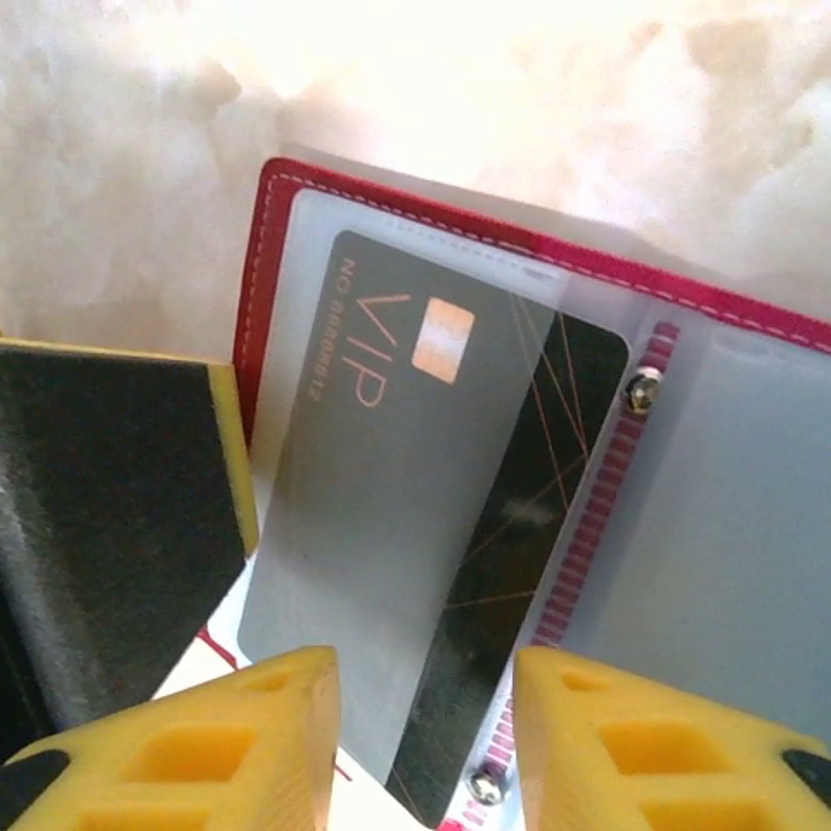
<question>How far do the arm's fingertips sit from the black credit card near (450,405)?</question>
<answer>Approx. 4.4cm.</answer>
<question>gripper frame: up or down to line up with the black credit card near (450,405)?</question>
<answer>Up.</answer>
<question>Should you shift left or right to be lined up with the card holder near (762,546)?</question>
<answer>Right.</answer>
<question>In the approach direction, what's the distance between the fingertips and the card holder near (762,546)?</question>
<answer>Approx. 0.7cm.</answer>
